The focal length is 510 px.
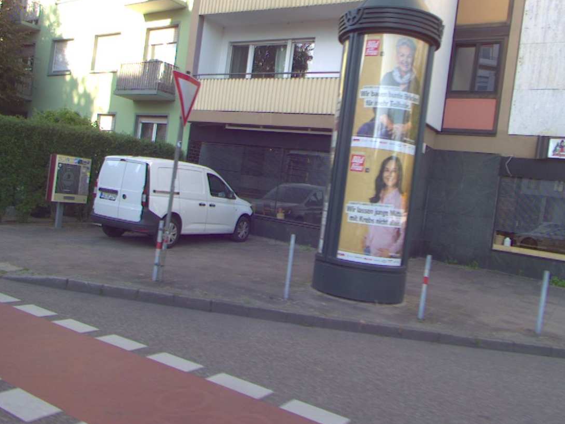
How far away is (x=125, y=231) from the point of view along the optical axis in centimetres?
1142

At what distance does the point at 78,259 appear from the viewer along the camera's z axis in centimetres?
877

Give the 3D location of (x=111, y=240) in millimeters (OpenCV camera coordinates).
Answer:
(-3740, 599, 11123)

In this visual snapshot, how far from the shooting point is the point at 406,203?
818 centimetres

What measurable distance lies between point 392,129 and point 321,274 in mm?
2458

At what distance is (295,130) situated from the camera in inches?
557

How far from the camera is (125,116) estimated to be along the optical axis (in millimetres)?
18422

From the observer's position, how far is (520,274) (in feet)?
44.1

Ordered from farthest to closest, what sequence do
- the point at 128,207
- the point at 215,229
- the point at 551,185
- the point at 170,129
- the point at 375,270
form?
the point at 170,129, the point at 551,185, the point at 215,229, the point at 128,207, the point at 375,270

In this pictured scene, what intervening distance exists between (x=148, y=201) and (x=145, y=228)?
0.54 meters

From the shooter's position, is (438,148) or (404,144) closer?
(404,144)

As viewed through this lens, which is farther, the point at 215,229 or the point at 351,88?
the point at 215,229

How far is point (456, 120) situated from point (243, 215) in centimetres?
647

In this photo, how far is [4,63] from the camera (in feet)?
66.2

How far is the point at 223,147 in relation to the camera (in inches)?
674

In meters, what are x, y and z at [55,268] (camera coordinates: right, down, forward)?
(-3.58, 0.86, 8.03)

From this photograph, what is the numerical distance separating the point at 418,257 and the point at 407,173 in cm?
696

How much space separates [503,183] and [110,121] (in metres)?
13.7

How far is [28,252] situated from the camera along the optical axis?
8.93m

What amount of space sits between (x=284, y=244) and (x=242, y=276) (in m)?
4.84

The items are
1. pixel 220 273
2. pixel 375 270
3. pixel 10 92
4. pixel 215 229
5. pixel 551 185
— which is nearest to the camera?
pixel 375 270

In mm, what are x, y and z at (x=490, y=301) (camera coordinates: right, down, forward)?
(3915, 1622, 9832)

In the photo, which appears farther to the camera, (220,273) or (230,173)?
(230,173)
